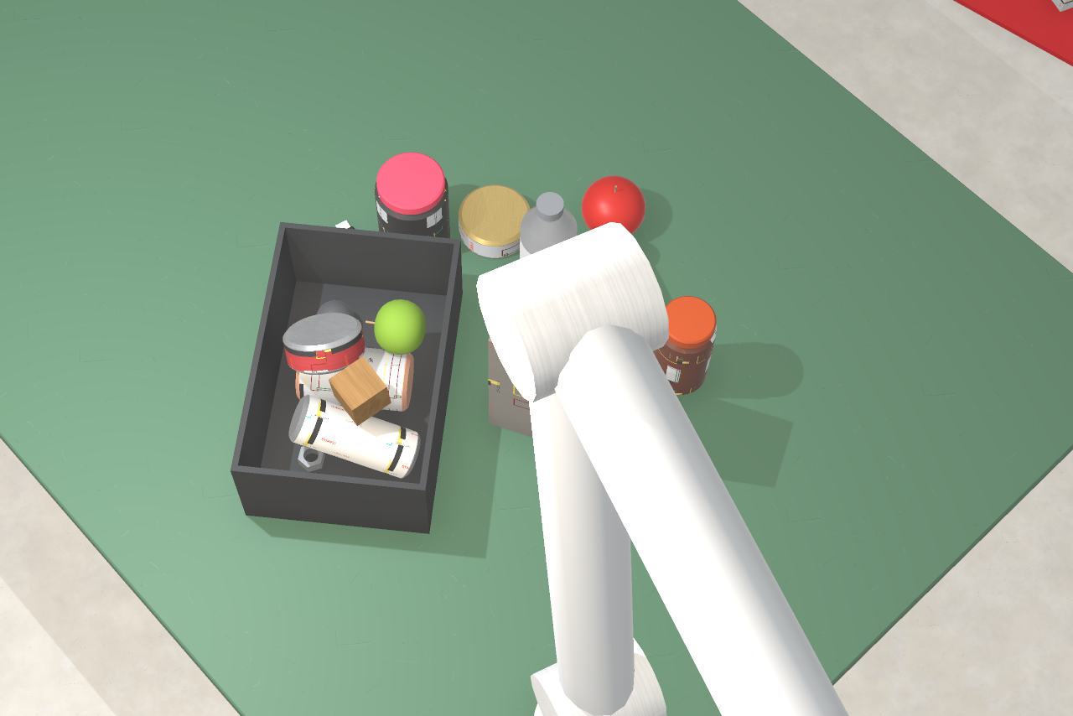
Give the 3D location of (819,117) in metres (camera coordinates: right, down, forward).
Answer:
(0.349, -0.297, 2.084)

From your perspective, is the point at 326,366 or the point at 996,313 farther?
the point at 996,313

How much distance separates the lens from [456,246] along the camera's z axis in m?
1.848

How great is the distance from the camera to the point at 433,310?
194.3 cm

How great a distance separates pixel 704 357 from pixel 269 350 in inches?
18.61

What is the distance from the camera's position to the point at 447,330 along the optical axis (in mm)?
1799

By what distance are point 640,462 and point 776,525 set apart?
0.800 meters

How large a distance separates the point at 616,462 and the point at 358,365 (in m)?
0.738

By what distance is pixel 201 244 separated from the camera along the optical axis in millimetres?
1981

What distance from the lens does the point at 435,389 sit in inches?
69.54

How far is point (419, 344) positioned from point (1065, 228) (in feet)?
4.596

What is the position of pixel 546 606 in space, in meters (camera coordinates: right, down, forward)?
(0.011, 0.263, 1.785)

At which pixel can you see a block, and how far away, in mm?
[360,391], 1759 mm

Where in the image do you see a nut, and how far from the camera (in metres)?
(310, 464), 1.836 metres

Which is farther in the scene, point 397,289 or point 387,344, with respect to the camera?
point 397,289

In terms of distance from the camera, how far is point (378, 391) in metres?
1.758

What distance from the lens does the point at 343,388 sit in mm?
1761

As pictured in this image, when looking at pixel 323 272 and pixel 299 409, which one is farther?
pixel 323 272

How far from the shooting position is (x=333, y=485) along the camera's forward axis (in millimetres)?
1727
